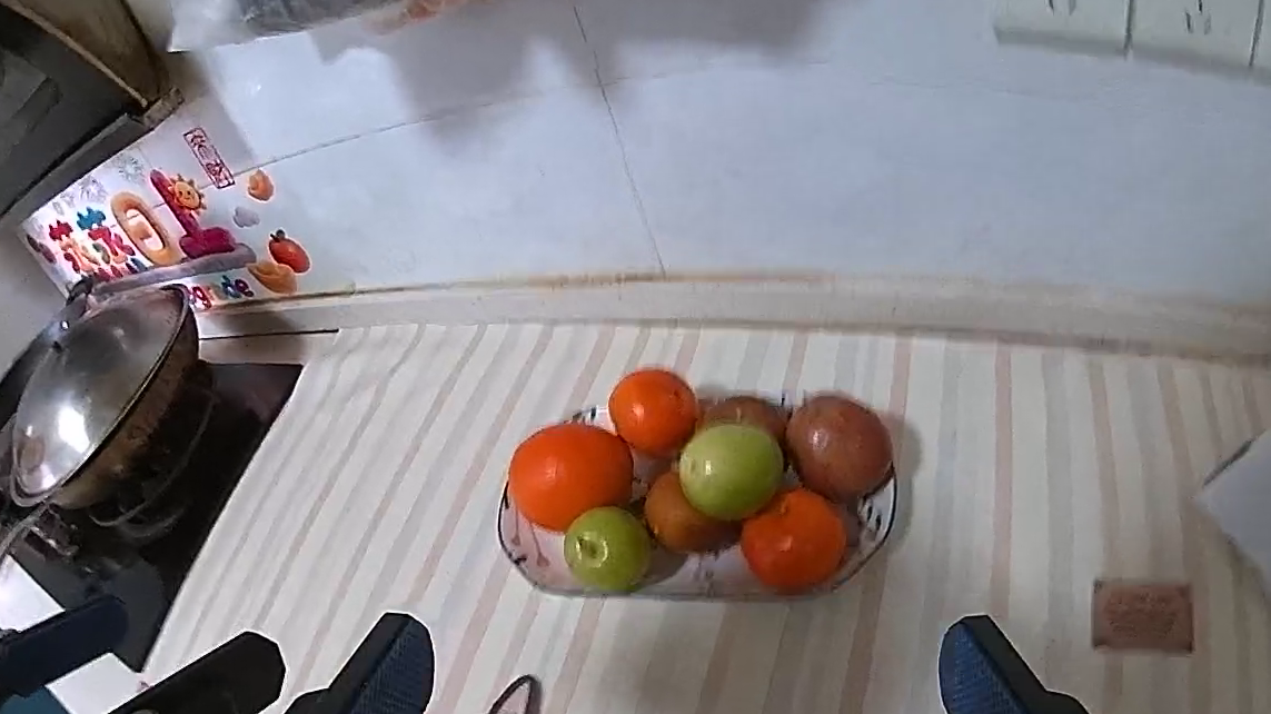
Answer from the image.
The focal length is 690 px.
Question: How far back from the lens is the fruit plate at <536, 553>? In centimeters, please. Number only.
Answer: 47.0

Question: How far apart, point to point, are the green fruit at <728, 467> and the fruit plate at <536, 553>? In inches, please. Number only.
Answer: 6.7

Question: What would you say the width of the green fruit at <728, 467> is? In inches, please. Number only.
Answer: 2.3

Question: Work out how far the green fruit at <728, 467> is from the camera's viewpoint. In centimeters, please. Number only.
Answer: 37.9

